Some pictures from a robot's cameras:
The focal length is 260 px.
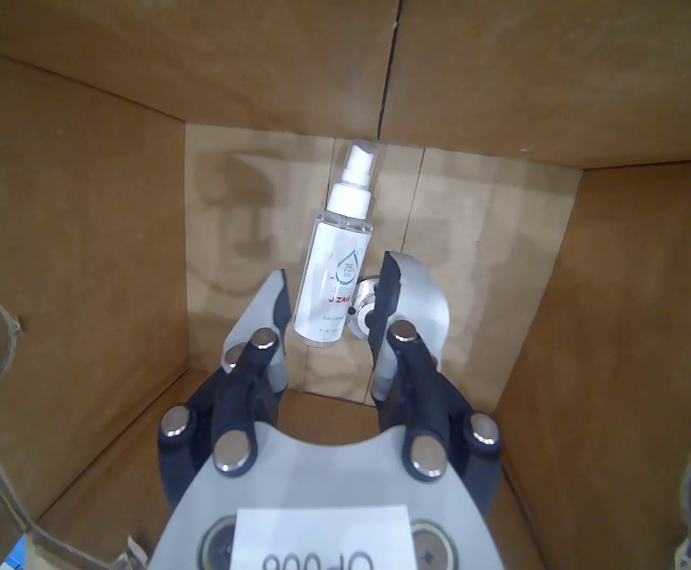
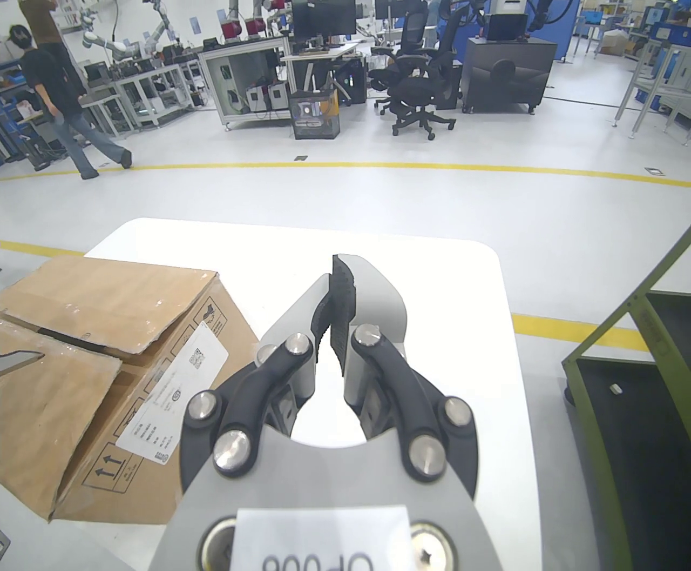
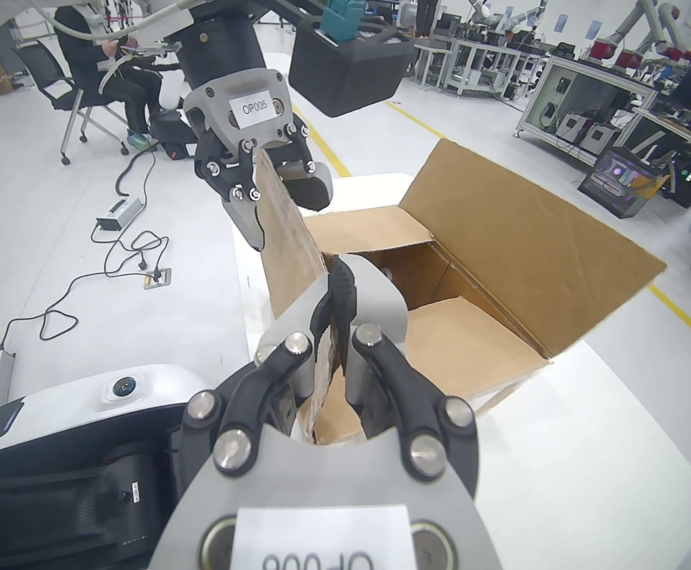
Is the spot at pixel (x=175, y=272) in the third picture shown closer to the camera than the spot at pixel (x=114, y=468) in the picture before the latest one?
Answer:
No
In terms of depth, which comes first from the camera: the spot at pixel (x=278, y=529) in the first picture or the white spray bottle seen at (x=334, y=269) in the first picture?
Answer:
The spot at pixel (x=278, y=529) in the first picture
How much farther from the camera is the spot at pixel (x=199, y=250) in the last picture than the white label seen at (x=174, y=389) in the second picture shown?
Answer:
1114 mm
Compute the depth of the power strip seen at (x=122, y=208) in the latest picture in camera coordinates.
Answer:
1479 mm
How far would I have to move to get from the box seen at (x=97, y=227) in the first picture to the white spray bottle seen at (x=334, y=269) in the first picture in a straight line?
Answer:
141 mm
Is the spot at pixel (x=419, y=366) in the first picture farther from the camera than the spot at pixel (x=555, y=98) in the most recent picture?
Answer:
No
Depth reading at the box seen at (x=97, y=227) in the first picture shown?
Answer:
147 mm
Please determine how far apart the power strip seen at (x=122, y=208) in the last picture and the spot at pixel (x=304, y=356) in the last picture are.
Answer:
1905 mm
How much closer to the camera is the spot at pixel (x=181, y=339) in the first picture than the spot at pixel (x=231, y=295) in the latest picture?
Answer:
969 mm
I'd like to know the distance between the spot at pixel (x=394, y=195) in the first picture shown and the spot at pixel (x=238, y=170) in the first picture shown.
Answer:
117 mm
